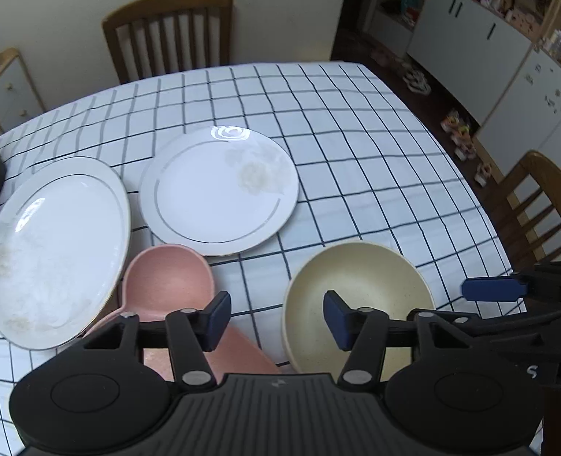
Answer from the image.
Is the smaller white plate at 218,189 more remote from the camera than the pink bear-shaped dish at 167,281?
Yes
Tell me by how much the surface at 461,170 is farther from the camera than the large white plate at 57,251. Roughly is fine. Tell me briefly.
It's 124 centimetres farther away.
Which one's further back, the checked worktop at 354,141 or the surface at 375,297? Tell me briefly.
It would be the checked worktop at 354,141.
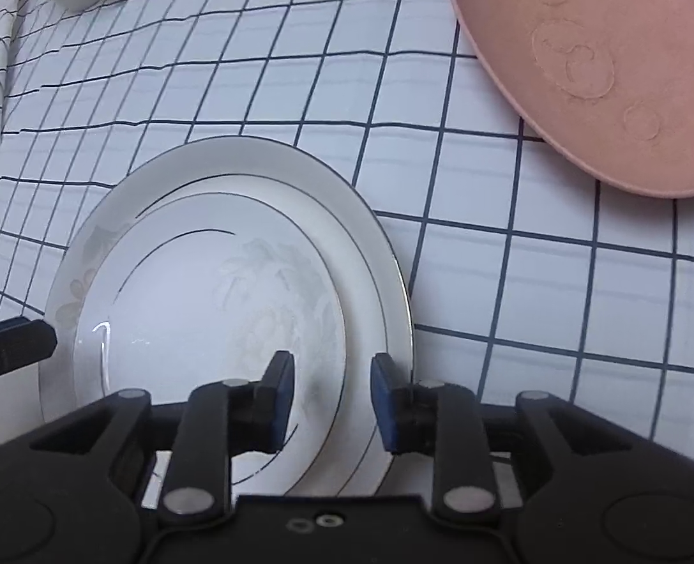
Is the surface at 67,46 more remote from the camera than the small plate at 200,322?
Yes
